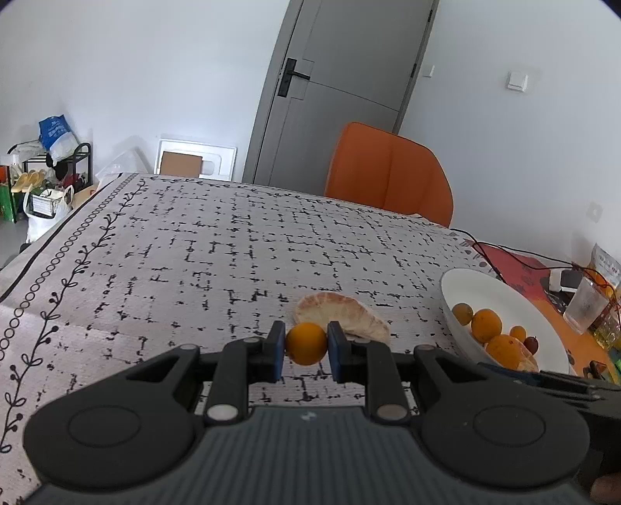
more remote of point (306, 179) and point (209, 46) = point (306, 179)
direct distance point (306, 179)–point (200, 199) = 142.3 centimetres
point (436, 183) observed depth = 85.7 centimetres
